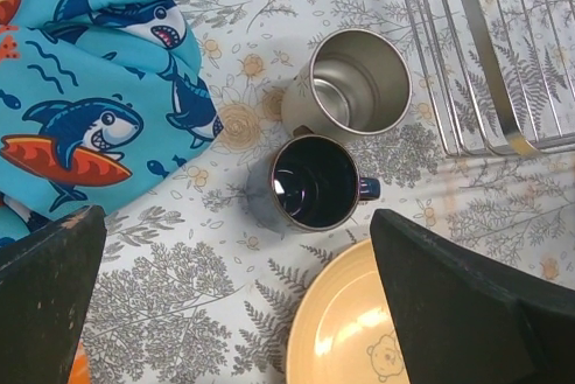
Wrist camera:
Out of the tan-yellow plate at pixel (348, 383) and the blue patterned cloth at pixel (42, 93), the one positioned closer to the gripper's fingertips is the blue patterned cloth.
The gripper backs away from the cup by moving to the left.
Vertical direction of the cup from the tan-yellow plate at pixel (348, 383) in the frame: up
